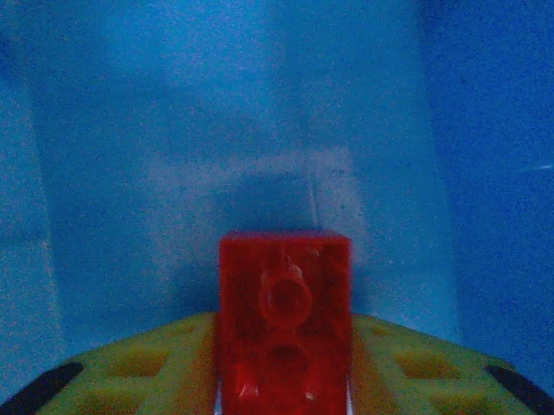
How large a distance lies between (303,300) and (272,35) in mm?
80

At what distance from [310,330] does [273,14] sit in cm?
9.4

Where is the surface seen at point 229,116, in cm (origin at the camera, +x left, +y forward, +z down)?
(1.5, 10.5, -2.8)

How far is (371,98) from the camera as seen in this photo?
0.106m

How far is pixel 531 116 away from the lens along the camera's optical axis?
0.232ft

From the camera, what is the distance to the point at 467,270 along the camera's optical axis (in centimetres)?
10.1

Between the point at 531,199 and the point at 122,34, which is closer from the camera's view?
the point at 531,199

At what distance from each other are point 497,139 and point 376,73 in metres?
0.042

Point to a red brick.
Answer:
(284, 303)

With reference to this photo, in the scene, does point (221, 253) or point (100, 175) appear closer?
point (221, 253)

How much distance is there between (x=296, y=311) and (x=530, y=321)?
5.5cm

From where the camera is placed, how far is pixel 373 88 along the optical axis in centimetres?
10.6

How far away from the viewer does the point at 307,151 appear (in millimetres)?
106

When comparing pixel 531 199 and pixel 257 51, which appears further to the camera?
pixel 257 51

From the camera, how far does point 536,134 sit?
0.230ft

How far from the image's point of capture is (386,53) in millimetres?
106

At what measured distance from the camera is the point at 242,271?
83 millimetres

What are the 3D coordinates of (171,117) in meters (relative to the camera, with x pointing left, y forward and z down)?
(0.033, 0.104, -0.028)
